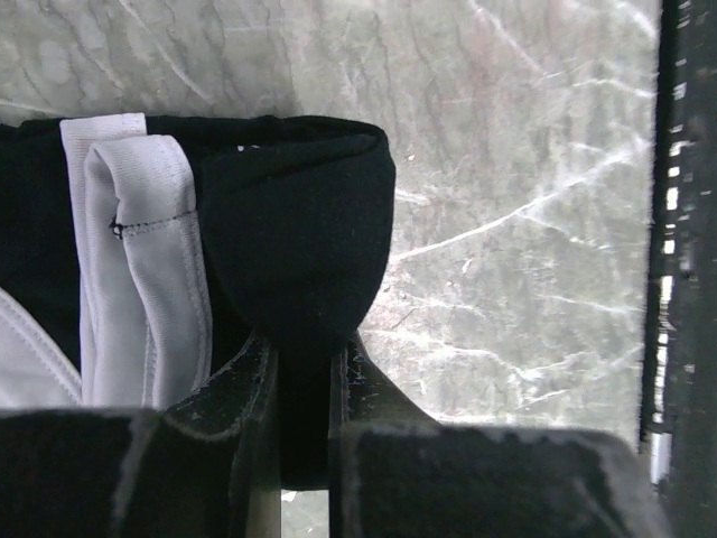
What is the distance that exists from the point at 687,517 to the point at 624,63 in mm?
242

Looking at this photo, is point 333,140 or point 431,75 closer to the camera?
point 333,140

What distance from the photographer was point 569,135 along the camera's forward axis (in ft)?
0.60

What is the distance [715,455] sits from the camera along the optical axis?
0.26 m

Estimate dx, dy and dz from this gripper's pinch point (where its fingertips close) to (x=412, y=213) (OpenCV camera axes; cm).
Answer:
(3.2, -3.7, 1.9)

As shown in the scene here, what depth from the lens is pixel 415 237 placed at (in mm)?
170

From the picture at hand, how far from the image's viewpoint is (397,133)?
0.16 metres

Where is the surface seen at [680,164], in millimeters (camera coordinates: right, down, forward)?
(134, -44, 206)

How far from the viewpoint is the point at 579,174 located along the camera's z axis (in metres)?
0.19

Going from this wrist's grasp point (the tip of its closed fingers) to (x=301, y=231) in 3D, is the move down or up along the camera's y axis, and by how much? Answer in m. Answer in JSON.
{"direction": "up", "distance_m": 0.027}

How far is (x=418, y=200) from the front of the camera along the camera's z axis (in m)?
0.17

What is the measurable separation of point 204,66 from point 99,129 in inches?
1.40

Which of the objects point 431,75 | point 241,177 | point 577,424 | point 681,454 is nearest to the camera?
point 241,177

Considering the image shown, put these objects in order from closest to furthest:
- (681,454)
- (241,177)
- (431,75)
(241,177)
(431,75)
(681,454)

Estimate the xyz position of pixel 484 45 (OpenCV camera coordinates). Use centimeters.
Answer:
(4.2, -7.4, 16.2)

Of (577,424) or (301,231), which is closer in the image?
(301,231)

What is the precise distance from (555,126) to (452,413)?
11.6 cm

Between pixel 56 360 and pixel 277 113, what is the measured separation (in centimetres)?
9.1

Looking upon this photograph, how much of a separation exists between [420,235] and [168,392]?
0.10 meters

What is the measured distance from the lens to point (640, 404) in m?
0.23

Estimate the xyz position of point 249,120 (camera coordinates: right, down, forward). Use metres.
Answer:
(-0.030, -0.041, 0.132)

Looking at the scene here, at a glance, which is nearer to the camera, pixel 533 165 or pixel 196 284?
pixel 196 284

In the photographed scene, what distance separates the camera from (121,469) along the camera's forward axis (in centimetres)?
3.1

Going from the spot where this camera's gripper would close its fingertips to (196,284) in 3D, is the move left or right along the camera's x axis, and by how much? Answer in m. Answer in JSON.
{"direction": "left", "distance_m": 0.027}

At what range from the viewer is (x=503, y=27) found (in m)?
0.16

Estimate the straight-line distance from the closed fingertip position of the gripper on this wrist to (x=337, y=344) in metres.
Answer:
0.03

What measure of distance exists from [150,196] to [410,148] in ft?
0.28
